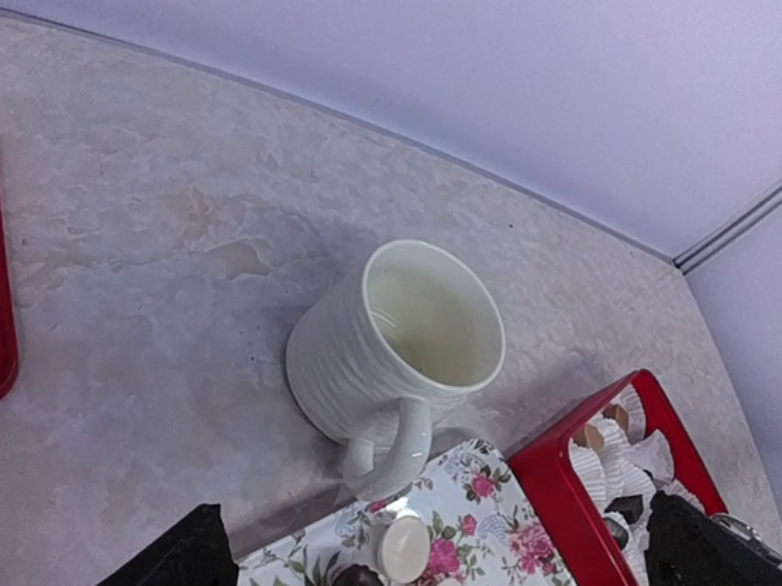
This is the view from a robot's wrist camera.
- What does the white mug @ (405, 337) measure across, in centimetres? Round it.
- About 8 centimetres.
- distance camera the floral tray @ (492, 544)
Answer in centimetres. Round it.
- Looks like 29 centimetres.
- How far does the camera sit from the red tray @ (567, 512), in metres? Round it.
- About 0.29 metres from the camera.
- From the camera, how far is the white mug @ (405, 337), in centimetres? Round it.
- Around 31 centimetres.
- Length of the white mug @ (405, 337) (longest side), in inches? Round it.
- Maybe 5 inches.
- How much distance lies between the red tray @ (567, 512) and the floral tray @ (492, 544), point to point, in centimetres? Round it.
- It's about 5 centimetres.
